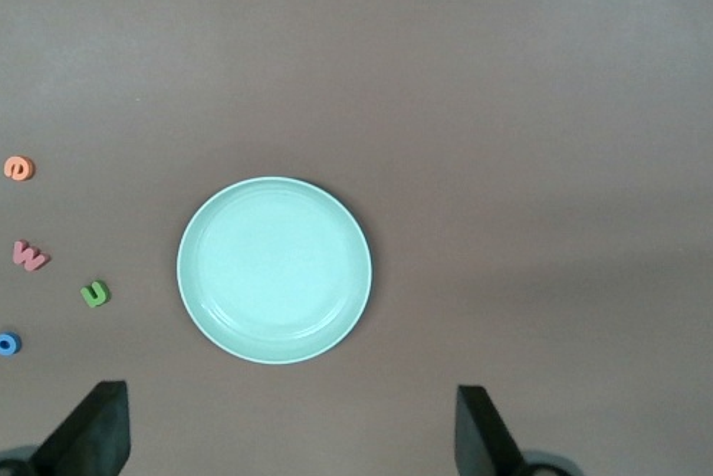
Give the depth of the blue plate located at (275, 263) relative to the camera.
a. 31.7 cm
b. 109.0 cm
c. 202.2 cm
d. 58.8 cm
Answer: d. 58.8 cm
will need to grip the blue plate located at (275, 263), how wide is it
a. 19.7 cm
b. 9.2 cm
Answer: a. 19.7 cm
